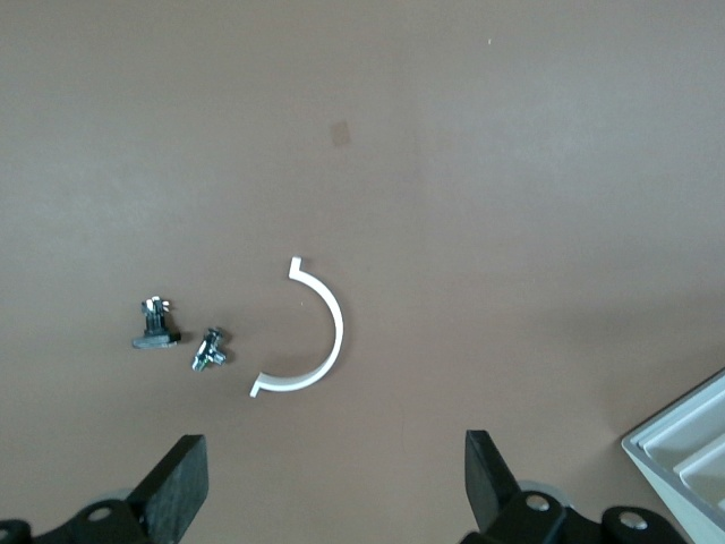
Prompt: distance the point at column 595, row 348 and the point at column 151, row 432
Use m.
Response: 0.621m.

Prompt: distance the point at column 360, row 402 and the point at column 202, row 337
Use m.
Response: 0.232m.

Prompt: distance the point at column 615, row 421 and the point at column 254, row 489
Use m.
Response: 0.514m.

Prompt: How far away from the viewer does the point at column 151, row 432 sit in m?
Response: 0.609m.

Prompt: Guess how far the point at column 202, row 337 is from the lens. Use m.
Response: 0.590m.

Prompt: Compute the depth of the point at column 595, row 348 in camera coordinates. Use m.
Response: 0.587m.

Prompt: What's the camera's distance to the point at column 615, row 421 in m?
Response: 0.600m.

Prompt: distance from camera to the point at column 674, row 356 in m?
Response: 0.587m.

